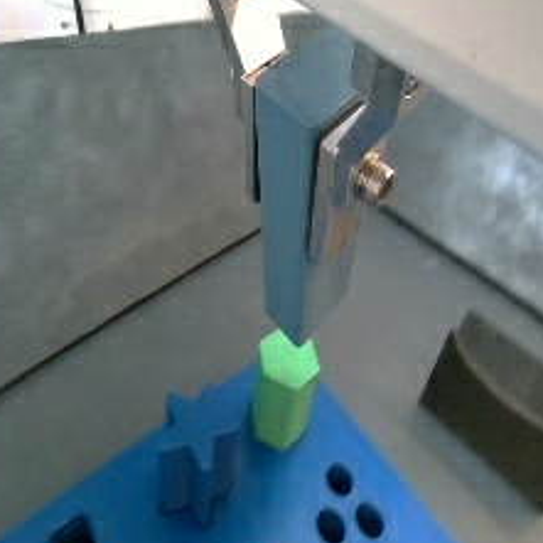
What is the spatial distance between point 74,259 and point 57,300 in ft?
0.107

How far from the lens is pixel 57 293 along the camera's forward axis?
0.345m

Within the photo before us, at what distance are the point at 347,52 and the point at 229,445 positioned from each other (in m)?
0.162

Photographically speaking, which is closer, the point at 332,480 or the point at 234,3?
the point at 234,3

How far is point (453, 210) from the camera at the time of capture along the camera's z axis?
552 millimetres

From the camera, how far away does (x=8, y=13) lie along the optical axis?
475 millimetres

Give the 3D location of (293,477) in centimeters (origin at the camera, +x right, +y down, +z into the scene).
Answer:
(1.5, 10.3, 25.2)

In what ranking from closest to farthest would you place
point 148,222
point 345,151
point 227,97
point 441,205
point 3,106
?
1. point 345,151
2. point 3,106
3. point 148,222
4. point 227,97
5. point 441,205

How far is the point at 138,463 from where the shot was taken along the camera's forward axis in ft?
0.797

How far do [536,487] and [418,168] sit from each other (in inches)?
14.58

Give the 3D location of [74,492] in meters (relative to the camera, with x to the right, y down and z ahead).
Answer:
(-0.118, 0.099, 0.225)

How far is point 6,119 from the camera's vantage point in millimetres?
331

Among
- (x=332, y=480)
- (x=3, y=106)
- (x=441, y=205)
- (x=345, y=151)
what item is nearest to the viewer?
(x=345, y=151)

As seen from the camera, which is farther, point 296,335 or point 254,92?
point 296,335

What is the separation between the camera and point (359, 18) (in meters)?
0.077

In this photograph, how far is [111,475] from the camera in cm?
23.5

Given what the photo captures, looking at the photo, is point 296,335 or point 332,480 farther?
point 332,480

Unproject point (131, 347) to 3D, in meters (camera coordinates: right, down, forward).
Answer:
(-0.133, 0.054, 0.363)

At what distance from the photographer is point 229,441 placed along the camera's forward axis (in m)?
0.213

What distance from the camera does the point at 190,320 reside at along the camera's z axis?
39.7 centimetres

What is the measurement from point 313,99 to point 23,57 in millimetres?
344

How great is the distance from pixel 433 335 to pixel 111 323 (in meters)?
0.349

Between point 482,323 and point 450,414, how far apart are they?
0.101m
